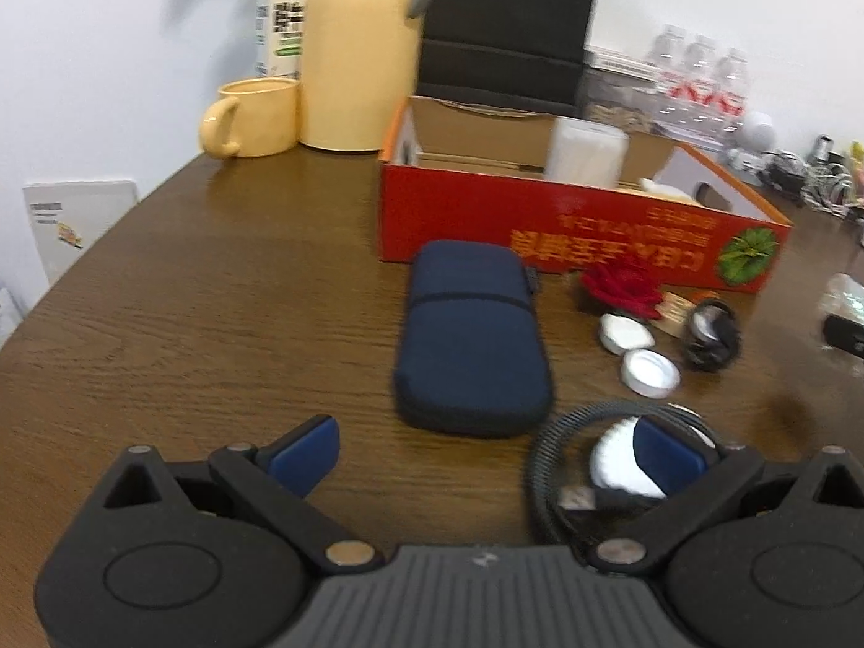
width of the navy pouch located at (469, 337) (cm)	7.0
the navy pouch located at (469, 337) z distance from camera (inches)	8.6
